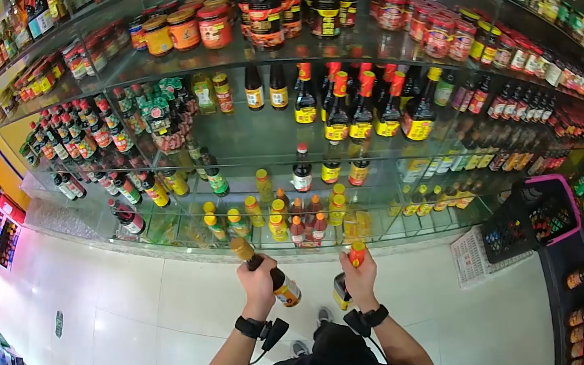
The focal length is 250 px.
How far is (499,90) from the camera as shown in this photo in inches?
26.21

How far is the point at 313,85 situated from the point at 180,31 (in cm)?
45.4

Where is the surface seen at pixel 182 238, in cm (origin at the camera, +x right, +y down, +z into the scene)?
(-64.0, 33.7, 134.4)

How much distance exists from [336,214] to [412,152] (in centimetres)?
46.4

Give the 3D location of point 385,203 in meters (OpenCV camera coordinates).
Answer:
(0.492, 0.120, 1.262)

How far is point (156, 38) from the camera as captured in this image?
441mm

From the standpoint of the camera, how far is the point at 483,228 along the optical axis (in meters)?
1.196

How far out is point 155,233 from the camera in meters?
1.386

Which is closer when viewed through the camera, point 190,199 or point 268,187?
point 190,199

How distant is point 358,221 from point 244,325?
109.8 cm

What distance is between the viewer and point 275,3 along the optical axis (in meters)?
0.381

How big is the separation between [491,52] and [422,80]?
267 mm

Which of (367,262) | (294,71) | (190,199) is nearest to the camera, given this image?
(367,262)

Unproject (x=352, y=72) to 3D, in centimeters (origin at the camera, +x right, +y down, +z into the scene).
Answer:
(18.9, -33.7, 70.7)

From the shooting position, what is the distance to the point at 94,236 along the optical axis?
50.11 inches

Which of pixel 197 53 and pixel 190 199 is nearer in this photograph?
pixel 197 53

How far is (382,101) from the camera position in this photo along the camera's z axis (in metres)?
0.688

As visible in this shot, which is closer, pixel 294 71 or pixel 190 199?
pixel 294 71

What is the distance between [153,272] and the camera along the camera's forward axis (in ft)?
4.581

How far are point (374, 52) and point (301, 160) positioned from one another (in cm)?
43.5

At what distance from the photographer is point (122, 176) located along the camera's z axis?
0.838m

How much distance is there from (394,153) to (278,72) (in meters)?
0.503

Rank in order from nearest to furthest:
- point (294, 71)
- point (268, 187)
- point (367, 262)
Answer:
point (367, 262)
point (294, 71)
point (268, 187)
